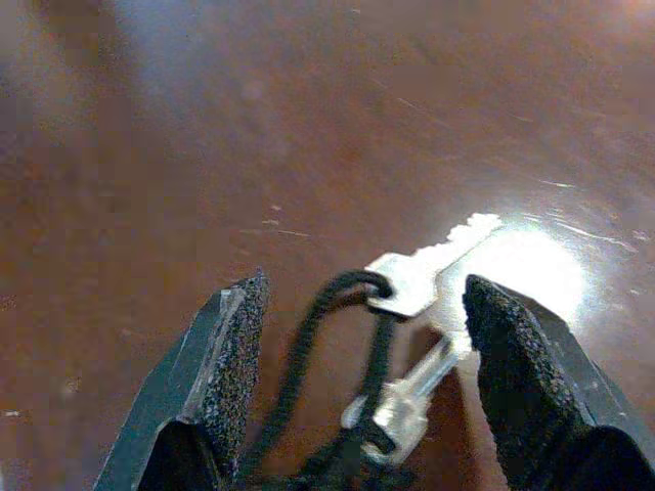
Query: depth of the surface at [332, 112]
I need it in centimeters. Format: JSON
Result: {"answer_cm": 17.1}
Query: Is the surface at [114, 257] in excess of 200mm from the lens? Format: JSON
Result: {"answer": false}
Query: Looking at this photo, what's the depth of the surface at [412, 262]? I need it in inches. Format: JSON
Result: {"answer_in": 5.2}
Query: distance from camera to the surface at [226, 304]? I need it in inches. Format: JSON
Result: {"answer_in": 3.5}
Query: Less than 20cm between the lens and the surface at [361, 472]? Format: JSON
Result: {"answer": true}
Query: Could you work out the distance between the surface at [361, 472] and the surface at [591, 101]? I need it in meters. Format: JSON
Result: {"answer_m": 0.165}
